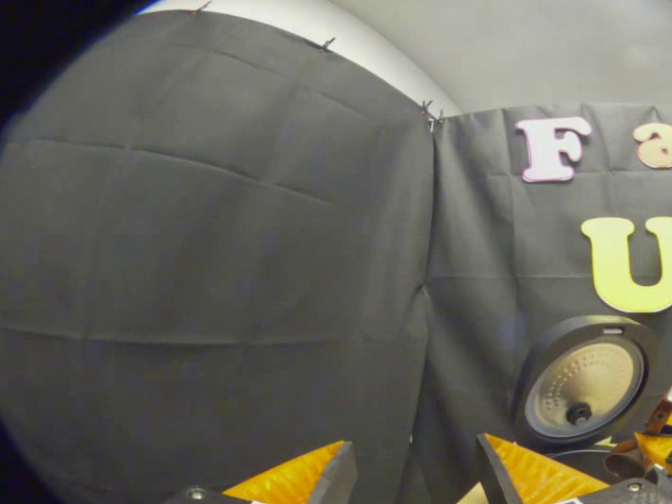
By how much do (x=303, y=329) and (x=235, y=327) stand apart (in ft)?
0.579

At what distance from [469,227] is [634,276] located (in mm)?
557

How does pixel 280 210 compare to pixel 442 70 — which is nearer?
pixel 280 210

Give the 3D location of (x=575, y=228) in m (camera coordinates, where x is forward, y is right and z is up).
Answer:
(0.665, 0.674, 0.102)

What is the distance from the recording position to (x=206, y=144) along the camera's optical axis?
0.623 m

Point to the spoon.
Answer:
(664,410)

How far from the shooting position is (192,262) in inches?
23.10

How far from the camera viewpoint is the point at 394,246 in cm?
93.9

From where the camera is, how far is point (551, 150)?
31.50 inches

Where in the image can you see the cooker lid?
[585, 380]

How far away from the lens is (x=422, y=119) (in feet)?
3.834

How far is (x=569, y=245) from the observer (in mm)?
665

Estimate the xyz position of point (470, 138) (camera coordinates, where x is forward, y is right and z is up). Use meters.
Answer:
(1.048, 0.501, 0.541)

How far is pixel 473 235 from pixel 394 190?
1.024ft

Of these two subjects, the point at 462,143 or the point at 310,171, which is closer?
the point at 310,171

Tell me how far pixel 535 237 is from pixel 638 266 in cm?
33.5

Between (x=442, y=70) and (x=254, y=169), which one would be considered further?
(x=442, y=70)

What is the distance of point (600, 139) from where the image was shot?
650 mm

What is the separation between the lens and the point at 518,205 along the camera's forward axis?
32.28 inches
